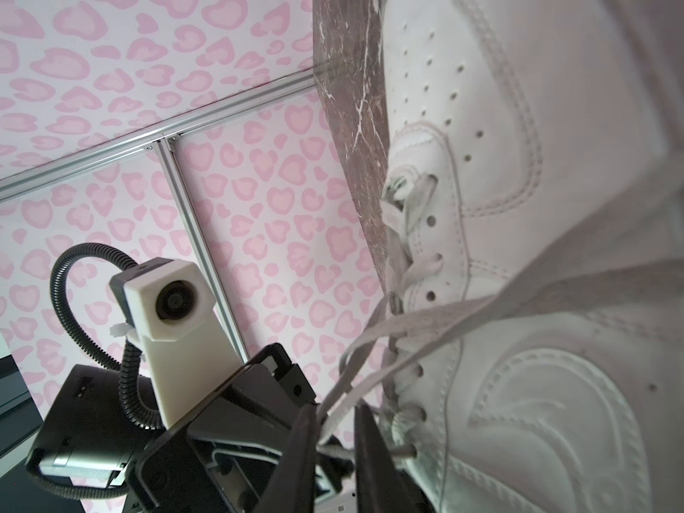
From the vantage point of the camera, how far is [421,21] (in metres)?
0.096

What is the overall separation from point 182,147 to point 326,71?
0.428 m

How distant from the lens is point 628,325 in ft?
0.243

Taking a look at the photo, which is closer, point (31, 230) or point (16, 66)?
point (16, 66)

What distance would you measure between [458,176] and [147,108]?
0.729 metres

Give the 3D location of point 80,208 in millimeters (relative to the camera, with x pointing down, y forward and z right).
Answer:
(-110, 688, -641)

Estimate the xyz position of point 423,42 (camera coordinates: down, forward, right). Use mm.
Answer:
(-66, 96, 27)

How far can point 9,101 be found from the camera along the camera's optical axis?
0.458 m

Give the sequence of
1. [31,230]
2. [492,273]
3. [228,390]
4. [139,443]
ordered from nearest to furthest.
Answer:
1. [492,273]
2. [228,390]
3. [139,443]
4. [31,230]

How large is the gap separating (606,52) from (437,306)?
77 mm

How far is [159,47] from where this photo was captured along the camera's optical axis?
46.5 centimetres

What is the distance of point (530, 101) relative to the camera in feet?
0.258

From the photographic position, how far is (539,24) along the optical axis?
2.99 inches

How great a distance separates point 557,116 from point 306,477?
10.4 centimetres

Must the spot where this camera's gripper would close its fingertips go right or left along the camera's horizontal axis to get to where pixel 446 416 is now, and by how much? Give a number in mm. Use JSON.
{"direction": "right", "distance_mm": 37}

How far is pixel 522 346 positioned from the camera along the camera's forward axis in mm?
85

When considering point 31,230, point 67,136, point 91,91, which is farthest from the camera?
point 31,230

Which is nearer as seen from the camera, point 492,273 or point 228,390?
point 492,273

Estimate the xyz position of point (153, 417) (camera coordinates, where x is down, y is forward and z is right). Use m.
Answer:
(0.099, 0.184, -0.124)

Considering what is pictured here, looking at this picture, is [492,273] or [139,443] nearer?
[492,273]

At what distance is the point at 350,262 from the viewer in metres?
0.764

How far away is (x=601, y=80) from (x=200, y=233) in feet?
2.463

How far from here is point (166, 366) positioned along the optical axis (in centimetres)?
14.7

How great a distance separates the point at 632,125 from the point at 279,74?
2.387 feet

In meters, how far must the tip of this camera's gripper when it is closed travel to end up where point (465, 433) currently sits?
0.042

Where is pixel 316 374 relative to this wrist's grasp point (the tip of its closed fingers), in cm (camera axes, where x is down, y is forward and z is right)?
(25.0, 68.8, -6.6)

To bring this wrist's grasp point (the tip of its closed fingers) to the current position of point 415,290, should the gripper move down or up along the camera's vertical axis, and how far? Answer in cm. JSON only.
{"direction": "up", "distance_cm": 3.9}
